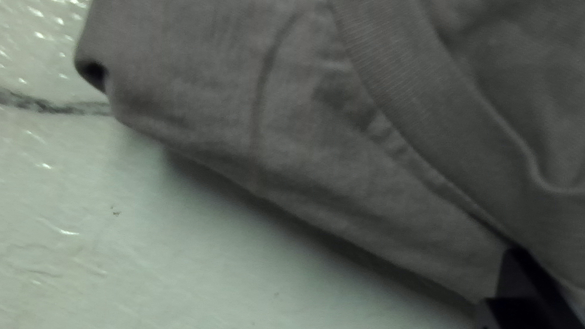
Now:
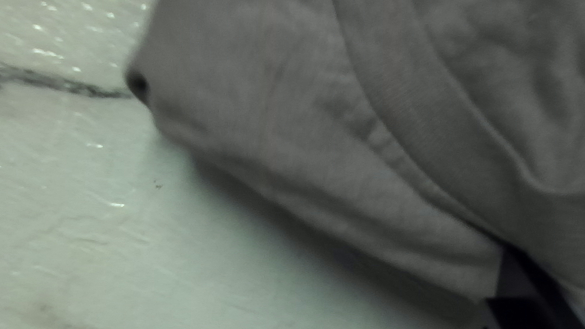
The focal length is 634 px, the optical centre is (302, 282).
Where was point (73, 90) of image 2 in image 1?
[21, 104]
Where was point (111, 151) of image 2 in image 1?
[63, 174]
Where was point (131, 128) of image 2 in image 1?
[85, 147]
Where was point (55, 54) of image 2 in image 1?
[1, 64]
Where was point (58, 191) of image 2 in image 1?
[6, 217]
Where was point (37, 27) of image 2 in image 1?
out of view
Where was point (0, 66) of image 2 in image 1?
out of view
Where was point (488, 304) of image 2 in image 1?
on the gripper
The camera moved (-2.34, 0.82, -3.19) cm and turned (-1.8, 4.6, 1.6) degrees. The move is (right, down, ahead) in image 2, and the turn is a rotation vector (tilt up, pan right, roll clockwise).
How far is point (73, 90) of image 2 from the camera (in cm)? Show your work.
In image 1: (21, 104)
Lens distortion: small
Corrected for the turn = (21, 104) rotated by (1.8, -4.6, -1.6) degrees = (-51, 84)
Shift in x = -51 − 73 = -124 px
Pixels from centre = -51 − 302 = -353 px
Depth = (focal length × move right − pixels from centre × move ahead) / shift = (634 × (-2.34) − (-353) × (-3.19)) / (-124) = (-1483.56 − 1126.07) / (-124) = -2609.63 / (-124) = 21.0 cm
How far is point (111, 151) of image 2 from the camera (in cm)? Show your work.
In image 1: (63, 174)
Lens distortion: small
Corrected for the turn = (63, 174) rotated by (1.8, -4.6, -1.6) degrees = (-2, 157)
Shift in x = -2 − 111 = -113 px
Pixels from centre = -2 − 302 = -304 px
Depth = (focal length × move right − pixels from centre × move ahead) / shift = (634 × (-2.34) − (-304) × (-3.19)) / (-113) = (-1483.56 − 969.76) / (-113) = -2453.32 / (-113) = 21.7 cm
